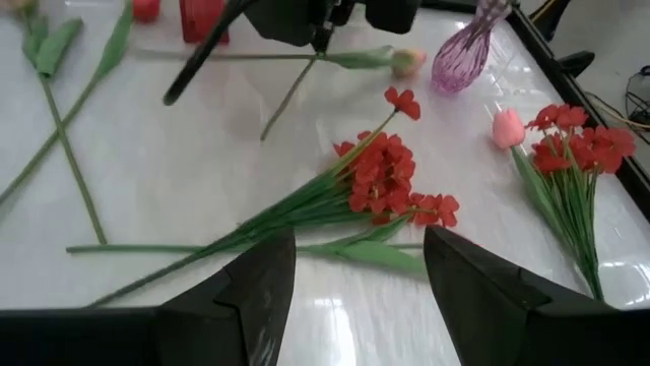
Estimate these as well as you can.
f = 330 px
Query: Could you check which is nearer to the camera, the spot at [274, 165] or the spot at [108, 259]? Use a full sentence.
Result: Weighing the spot at [274, 165] against the spot at [108, 259] for camera distance, the nearer is the spot at [108, 259].
Query: Tell me if the spot at [207, 264] is nearer to the camera than 58 cm. Write 1 for yes and 0 for no.
Result: 1
Query: how far apart the spot at [466, 55] and the spot at [181, 132]
(in centimetres) Roughly is fine. Use a full sentence.
Result: A string stretched from the spot at [466, 55] to the spot at [181, 132] would measure 33 cm.
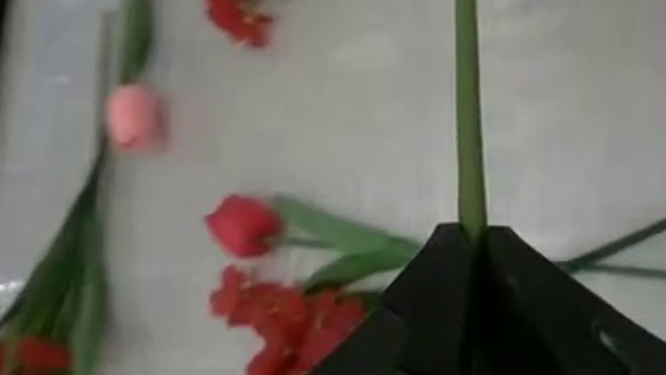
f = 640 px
Query: Could you check which is nearer to the camera, the spot at [126, 291] or the spot at [397, 55]? Use a full sentence.
Result: Weighing the spot at [126, 291] against the spot at [397, 55] for camera distance, the nearer is the spot at [397, 55].
Query: Tell me if the spot at [417, 44] is nearer to the camera than 52 cm. Write 1 for yes and 0 for no.
Result: 1
Query: how far apart the spot at [582, 297] and the spot at [397, 55]
(in centimetres) Roughly is fine. Use a full sentence.
Result: A string stretched from the spot at [582, 297] to the spot at [397, 55] would measure 33 cm.
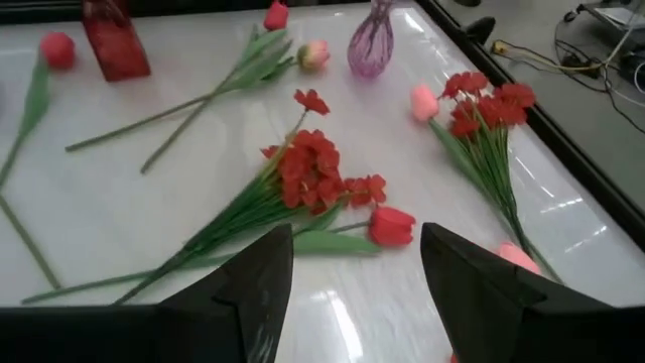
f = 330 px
Query: Could you check which is nearer to the camera, the spot at [318, 117] or the spot at [354, 197]? Use a full sentence.
Result: Weighing the spot at [318, 117] against the spot at [354, 197] for camera distance, the nearer is the spot at [354, 197].
Query: Tell me if the spot at [333, 102] is nearer to the camera than 20 cm. Write 1 for yes and 0 for no.
Result: 0
Query: how far apart the spot at [182, 39] and the spot at [190, 50]
(in centimetres) Roughly is fine. Use a full sentence.
Result: A string stretched from the spot at [182, 39] to the spot at [190, 50] would measure 3 cm.
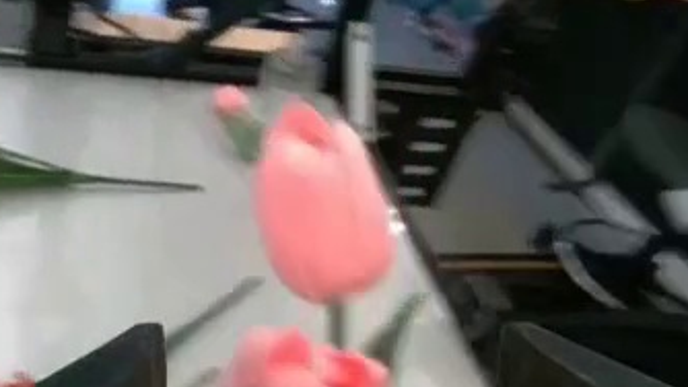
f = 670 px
Query: Could you check which is nearer to the camera, the spot at [147, 353] or the spot at [452, 248]? Use a full sentence.
Result: Weighing the spot at [147, 353] against the spot at [452, 248] for camera distance, the nearer is the spot at [147, 353].
Query: Tell me if the spot at [351, 266] is nearer to the camera than 30 cm. Write 1 for yes and 0 for no.
Result: 1
Query: how far apart the spot at [147, 353] and the spot at [178, 114]
(in centimetres) Roughly is fine. Use a full sentence.
Result: A string stretched from the spot at [147, 353] to the spot at [178, 114] would measure 70 cm.
